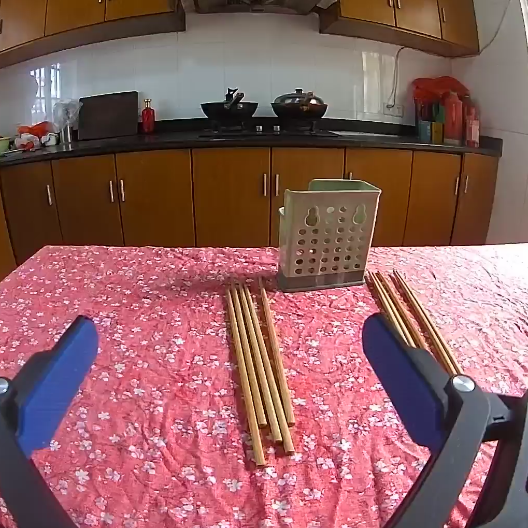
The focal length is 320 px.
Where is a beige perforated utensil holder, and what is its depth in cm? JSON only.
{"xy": [329, 236], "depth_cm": 41.1}
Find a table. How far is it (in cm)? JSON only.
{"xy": [129, 461], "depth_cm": 18.7}
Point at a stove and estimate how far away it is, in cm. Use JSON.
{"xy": [267, 132], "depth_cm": 162.6}
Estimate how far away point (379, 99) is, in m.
1.935
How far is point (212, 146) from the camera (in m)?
1.483
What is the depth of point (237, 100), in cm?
152.5
